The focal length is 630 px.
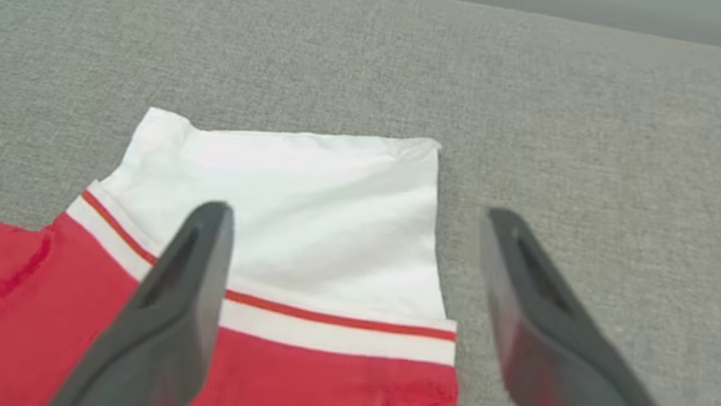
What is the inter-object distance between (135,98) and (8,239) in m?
0.084

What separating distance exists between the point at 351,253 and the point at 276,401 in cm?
5.8

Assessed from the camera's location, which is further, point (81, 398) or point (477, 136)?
point (477, 136)

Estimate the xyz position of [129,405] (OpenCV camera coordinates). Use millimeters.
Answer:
(-26, 23, 71)

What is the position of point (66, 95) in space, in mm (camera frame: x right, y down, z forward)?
(-136, -50, 289)

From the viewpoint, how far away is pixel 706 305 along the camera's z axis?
24.6cm

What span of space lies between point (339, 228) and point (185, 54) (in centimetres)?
13.3

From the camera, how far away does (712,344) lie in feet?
0.781

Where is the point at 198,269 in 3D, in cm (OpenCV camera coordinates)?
(-2.3, 0.9, 9.0)

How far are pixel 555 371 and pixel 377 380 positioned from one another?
0.142 meters

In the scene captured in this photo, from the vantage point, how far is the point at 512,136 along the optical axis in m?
0.284

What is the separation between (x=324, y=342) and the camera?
0.223m

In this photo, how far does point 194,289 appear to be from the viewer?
87mm

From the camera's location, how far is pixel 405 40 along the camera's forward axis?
320mm

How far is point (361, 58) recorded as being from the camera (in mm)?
309

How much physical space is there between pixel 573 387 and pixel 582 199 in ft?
0.679

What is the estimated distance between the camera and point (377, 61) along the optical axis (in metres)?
0.309

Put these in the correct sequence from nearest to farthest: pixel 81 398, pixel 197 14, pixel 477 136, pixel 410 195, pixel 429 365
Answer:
pixel 81 398 → pixel 429 365 → pixel 410 195 → pixel 477 136 → pixel 197 14

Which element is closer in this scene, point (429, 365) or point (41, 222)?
point (429, 365)

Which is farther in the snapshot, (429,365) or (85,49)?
(85,49)

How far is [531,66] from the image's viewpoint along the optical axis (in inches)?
12.28

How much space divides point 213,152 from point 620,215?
17.4 cm

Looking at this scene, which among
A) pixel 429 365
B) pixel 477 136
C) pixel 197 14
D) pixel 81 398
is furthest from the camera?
pixel 197 14
